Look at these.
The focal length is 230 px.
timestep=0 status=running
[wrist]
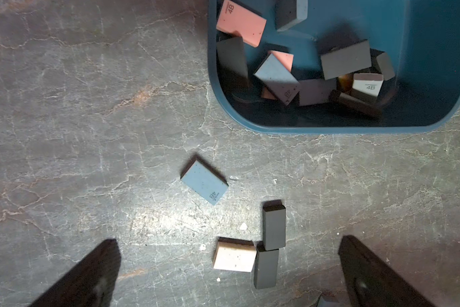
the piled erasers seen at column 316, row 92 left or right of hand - right
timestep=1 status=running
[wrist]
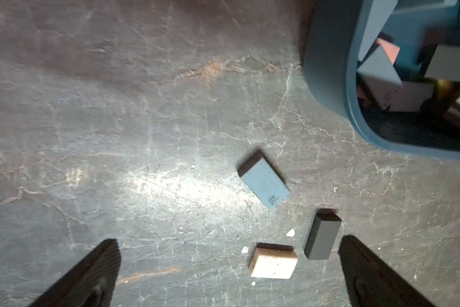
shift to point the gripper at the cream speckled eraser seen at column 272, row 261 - 4.2 centimetres right, 12.2 centimetres down
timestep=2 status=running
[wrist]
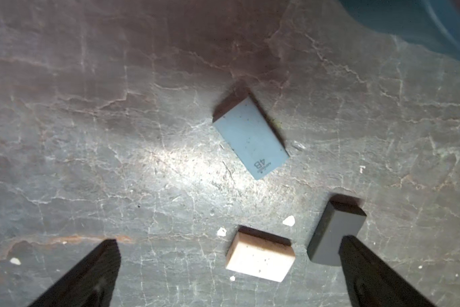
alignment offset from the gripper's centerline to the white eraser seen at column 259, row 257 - 2.1 centimetres right, 6.1 centimetres down
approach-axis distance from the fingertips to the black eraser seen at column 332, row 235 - 4.3 centimetres
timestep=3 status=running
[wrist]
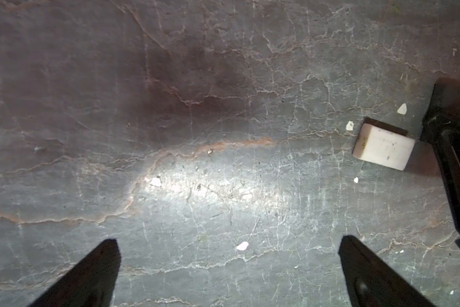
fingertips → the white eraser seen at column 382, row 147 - 13.9 centimetres
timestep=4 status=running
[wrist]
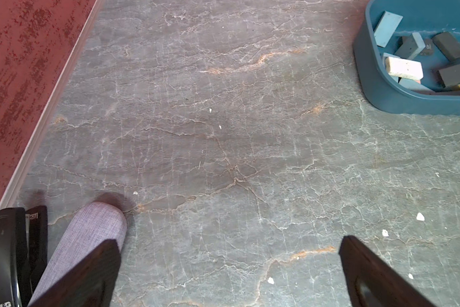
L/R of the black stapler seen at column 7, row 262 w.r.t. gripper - left
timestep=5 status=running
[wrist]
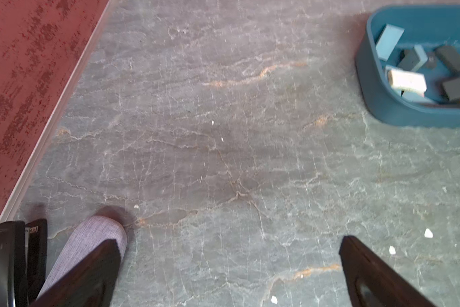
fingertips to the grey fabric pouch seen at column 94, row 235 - 21.8 centimetres
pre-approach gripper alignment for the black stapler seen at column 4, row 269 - 22.6 centimetres left, 13.8 centimetres down
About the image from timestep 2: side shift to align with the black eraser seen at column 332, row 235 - 7.1 centimetres right
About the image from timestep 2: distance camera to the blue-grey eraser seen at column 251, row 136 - 12.7 centimetres
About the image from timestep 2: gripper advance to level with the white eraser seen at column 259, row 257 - 3.7 centimetres
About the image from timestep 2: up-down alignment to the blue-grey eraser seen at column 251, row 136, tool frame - 2.3 centimetres up
